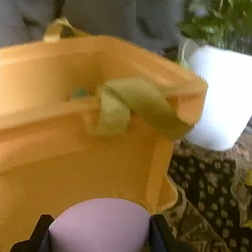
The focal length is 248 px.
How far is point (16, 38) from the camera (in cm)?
30.2
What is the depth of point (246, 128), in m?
0.394
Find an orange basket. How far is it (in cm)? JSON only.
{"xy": [8, 162], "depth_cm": 14.1}
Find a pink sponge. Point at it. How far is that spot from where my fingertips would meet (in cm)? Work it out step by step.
Where the fingertips would meet: at (101, 221), depth ≈ 13.1 cm
Pink sponge: at (98, 240), depth ≈ 9.6 cm
Forward = object depth - fingertip depth = 9.6 - 13.1 = -3.5 cm
Right of the fingertips ≈ -0.1 cm
Down from the fingertips ≈ -0.1 cm
Distance = √(forward² + right² + down²) = √((-3.5)² + (-0.1)² + (-0.1)²) = 3.5 cm
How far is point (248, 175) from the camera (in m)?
0.156
